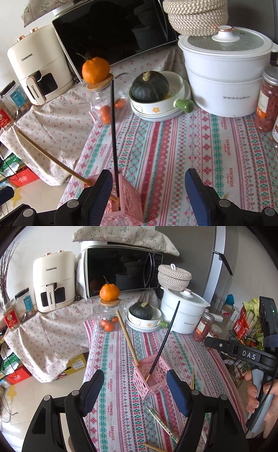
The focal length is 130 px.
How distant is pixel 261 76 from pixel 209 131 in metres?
0.18

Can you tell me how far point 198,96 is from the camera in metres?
0.39

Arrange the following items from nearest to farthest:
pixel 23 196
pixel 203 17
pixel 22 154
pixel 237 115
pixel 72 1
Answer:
pixel 203 17, pixel 237 115, pixel 72 1, pixel 22 154, pixel 23 196

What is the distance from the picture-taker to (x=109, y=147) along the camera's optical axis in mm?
420

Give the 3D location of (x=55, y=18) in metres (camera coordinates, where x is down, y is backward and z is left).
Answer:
(-0.308, -0.394, 0.269)

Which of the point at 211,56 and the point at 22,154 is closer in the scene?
the point at 211,56

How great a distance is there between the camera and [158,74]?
1.369 feet

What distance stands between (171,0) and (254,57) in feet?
0.82

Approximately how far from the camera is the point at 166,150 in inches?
14.19

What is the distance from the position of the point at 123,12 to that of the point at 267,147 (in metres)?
0.56

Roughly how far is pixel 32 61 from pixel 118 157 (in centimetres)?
48.6

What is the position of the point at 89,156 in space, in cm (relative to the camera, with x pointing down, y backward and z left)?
(11.9, -42.1, 14.1)

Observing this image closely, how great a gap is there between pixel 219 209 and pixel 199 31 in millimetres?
386

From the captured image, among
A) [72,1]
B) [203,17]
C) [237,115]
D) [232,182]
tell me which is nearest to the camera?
[232,182]

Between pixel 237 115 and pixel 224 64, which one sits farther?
pixel 237 115

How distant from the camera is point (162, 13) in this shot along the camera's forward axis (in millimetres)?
489

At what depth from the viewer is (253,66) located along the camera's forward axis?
0.806 ft

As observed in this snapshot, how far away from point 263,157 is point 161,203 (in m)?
0.24

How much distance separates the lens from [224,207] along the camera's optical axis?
6.7 cm

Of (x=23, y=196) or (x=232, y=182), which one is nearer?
(x=232, y=182)

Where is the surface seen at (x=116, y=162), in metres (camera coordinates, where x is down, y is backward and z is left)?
(0.073, -0.230, 0.034)

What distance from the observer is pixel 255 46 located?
0.26m

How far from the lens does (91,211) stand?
0.07 m
